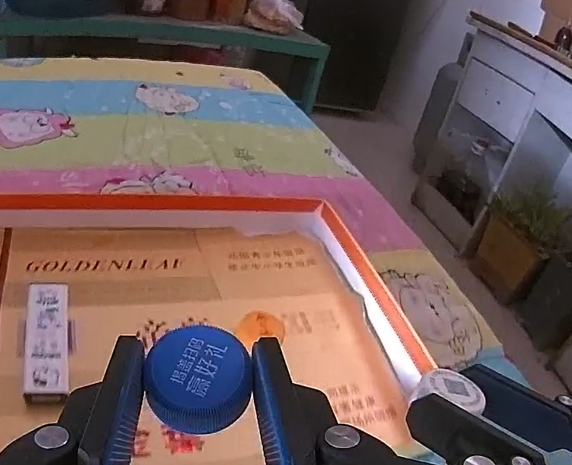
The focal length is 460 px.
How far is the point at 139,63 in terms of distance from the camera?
0.686 m

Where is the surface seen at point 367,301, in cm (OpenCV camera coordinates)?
(6.2, 5.2, 34.1)

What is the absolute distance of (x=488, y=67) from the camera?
4.441 ft

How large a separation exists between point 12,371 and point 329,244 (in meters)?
0.266

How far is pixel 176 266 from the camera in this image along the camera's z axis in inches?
12.80

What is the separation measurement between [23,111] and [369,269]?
16.88 inches

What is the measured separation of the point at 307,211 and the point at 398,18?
2145 millimetres

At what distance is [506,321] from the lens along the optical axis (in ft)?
4.299

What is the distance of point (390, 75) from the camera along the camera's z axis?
2.462 meters

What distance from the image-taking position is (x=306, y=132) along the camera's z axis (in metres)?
0.614

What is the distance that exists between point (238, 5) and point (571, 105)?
0.961 meters

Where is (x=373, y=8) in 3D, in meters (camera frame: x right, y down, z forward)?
(0.478, -1.103, 2.061)

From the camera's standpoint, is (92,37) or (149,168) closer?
(149,168)

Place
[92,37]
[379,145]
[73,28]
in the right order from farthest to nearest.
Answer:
[379,145], [92,37], [73,28]

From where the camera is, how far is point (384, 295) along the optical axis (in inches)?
12.80

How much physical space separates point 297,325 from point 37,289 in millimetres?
172

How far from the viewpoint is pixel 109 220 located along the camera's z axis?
33.0 cm

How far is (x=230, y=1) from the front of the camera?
1.039 meters

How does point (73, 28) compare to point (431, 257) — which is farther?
point (73, 28)

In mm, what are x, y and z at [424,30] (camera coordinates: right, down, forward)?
(778, -1061, 2204)

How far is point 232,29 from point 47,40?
44.3 cm

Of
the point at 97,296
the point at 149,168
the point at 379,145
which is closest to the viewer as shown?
the point at 97,296

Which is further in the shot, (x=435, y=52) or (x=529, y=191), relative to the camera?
(x=435, y=52)
